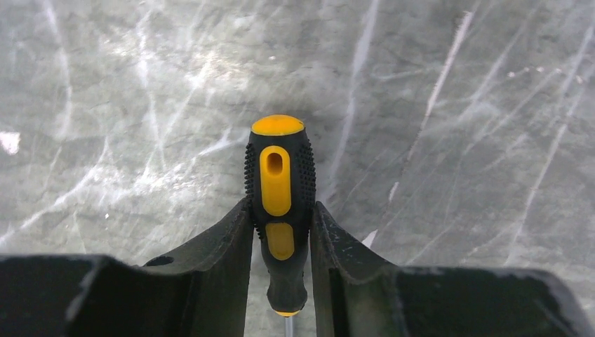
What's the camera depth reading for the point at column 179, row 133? approximately 14 centimeters
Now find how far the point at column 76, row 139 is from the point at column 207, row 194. approximately 6 centimeters
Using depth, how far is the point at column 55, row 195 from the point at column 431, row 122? approximately 18 centimeters
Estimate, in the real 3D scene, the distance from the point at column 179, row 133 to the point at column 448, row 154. approximately 13 centimeters
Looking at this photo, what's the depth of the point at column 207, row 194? approximately 15 centimeters
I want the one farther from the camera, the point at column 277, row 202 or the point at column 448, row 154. the point at column 448, row 154
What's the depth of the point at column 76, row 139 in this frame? approximately 14 centimeters
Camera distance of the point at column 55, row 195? approximately 15 centimeters
